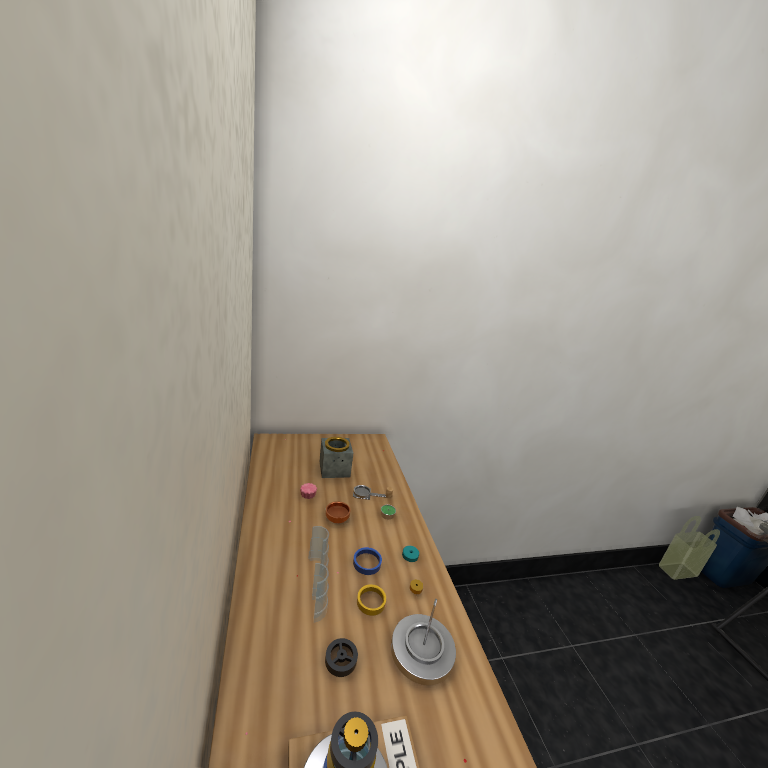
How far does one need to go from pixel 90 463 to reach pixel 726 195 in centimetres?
182.5

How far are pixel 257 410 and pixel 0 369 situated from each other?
113.2 cm

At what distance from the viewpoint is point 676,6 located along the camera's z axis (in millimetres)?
1021

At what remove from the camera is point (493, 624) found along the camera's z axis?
1.60m

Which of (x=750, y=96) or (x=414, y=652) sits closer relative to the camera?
(x=414, y=652)

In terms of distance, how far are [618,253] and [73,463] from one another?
1.52 meters

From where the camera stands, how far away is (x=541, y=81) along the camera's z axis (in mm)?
1017

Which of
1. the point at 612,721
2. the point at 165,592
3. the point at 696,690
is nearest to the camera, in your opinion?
the point at 165,592

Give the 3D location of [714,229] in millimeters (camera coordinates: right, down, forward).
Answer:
(1147, -536, 1327)

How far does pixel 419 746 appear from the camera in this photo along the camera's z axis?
20.99 inches

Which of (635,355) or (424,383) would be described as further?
(635,355)

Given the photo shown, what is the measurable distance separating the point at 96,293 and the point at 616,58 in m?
1.43

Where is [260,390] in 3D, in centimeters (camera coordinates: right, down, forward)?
(-38.0, 2.0, 117.8)

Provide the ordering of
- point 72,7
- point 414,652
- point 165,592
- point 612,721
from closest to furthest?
point 72,7 → point 165,592 → point 414,652 → point 612,721

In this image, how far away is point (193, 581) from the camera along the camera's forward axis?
40.5 cm

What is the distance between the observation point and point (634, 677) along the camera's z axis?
4.849 ft

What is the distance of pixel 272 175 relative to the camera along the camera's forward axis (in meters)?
0.96

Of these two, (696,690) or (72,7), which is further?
(696,690)

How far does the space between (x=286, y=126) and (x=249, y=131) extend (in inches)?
6.30

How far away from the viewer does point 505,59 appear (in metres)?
0.98

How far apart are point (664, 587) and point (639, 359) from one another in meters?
1.27

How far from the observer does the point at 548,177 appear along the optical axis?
1123mm

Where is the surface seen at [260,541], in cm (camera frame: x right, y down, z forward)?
(-26.6, 33.9, 82.2)
